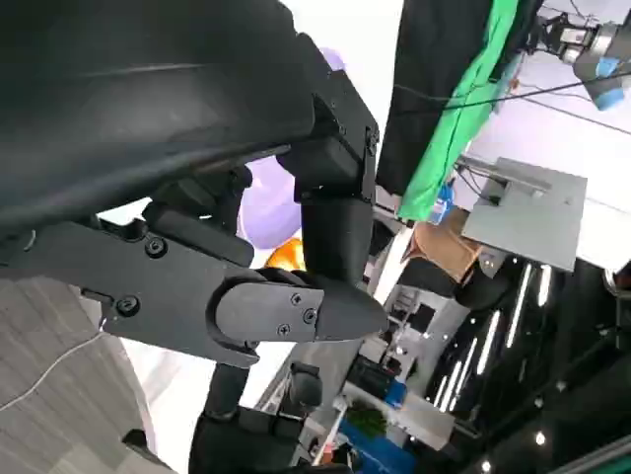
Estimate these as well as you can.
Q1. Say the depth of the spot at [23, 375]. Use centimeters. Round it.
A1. 113 cm

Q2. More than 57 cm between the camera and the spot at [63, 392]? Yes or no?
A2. yes

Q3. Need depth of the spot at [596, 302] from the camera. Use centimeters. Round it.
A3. 380 cm

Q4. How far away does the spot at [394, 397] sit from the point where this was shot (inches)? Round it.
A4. 206 in

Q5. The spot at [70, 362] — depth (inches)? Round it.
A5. 50 in

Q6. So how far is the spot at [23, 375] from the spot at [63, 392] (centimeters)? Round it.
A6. 21 cm

